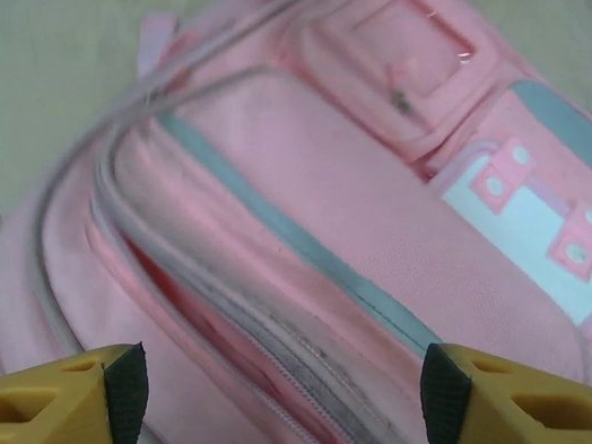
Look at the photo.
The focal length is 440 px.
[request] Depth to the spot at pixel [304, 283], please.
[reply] About 19.8 centimetres.
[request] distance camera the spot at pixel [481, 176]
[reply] About 26.3 centimetres.
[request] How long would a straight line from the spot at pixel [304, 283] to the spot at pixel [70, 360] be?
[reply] About 12.5 centimetres.
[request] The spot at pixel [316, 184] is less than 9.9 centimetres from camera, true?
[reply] No.
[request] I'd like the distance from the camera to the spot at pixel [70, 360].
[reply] About 8.1 centimetres.
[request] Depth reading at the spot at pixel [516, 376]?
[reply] About 7.7 centimetres.
